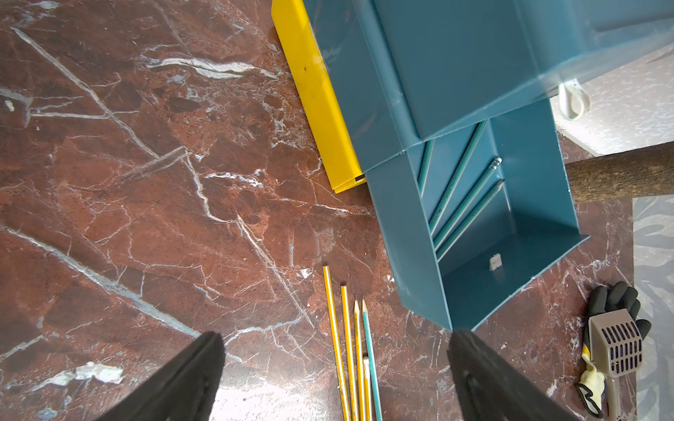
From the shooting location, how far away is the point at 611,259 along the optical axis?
500mm

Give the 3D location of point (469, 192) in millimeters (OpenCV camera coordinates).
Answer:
(152, -18, 268)

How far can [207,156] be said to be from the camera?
0.787 feet

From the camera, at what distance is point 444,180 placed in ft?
0.833

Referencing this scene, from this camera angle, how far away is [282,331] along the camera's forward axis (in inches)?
9.77

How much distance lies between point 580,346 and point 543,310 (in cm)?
11.9

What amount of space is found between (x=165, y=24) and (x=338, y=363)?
1.249 ft

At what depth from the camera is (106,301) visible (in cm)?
20.0

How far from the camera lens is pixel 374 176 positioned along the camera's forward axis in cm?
19.5

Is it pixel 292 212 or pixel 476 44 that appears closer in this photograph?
pixel 476 44

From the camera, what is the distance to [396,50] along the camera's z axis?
0.132 meters

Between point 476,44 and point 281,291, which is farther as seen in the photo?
point 281,291

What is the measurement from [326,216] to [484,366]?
21.7cm

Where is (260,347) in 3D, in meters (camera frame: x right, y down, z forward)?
(-0.076, 0.131, 0.239)

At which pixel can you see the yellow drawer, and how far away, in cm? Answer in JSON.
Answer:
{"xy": [318, 109], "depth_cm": 23.4}

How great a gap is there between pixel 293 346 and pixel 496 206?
276 millimetres

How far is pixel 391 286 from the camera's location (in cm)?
30.0

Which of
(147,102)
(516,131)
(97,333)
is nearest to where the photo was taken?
(97,333)
